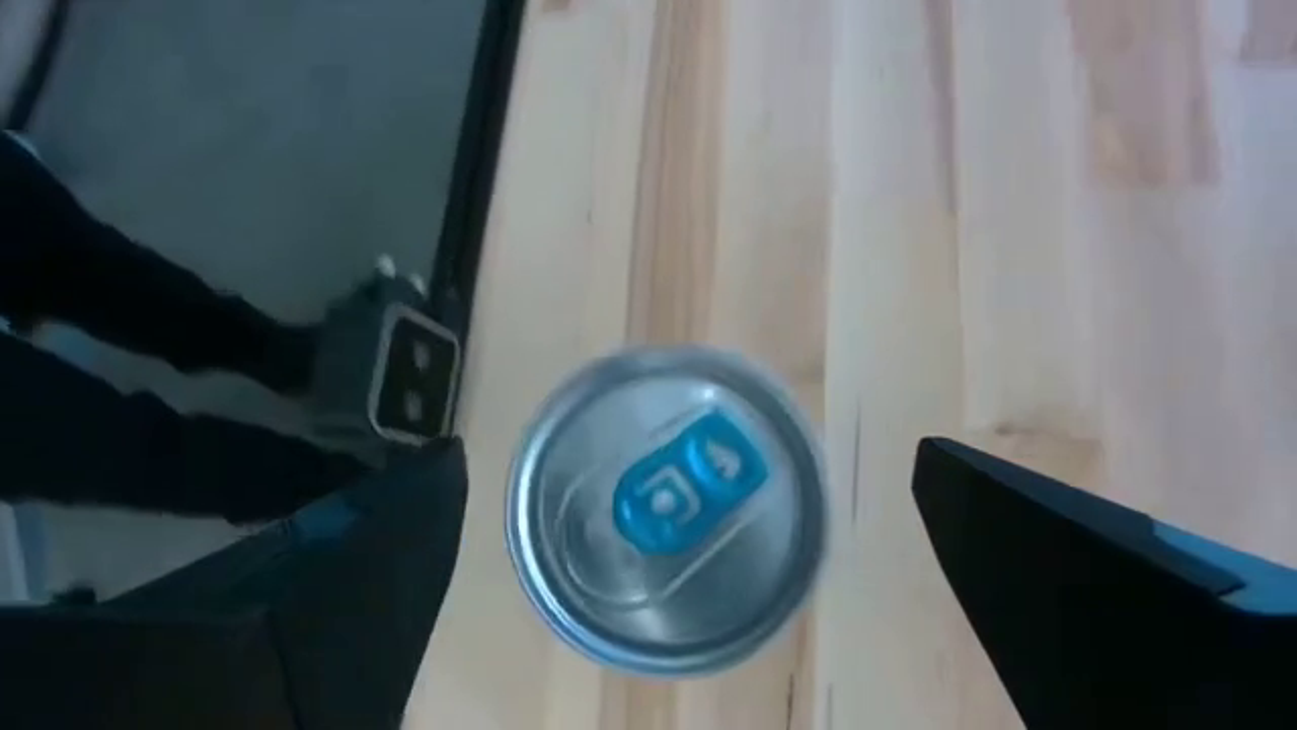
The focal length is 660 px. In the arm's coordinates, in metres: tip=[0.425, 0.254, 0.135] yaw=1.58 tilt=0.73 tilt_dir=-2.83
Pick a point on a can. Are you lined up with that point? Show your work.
Can: at (669, 520)
Spot straight below the gripper: (708, 475)
Error right in the image ~ -0.006 m
Error up in the image ~ -0.008 m
Image right, in the arm's axes = (cos(yaw), sin(yaw)) = (cos(1.58), sin(1.58)) = (-0.009, 1.000)
Image up, in the arm's axes = (-sin(yaw), cos(yaw)) = (-1.000, -0.009)
Move = error right * image right + error up * image up = -0.006 * (-0.009, 1.000) + (-0.008) * (-1.000, -0.009) = (0.008, -0.006) m
Goal = tip + move = (0.425, 0.254) + (0.008, -0.006) = (0.433, 0.248) m
Length of the move = sqrt(0.008**2 + (-0.006)**2) = 0.010 m
Lined up (within 0.02 m)? 0.010 < 0.02, so yes
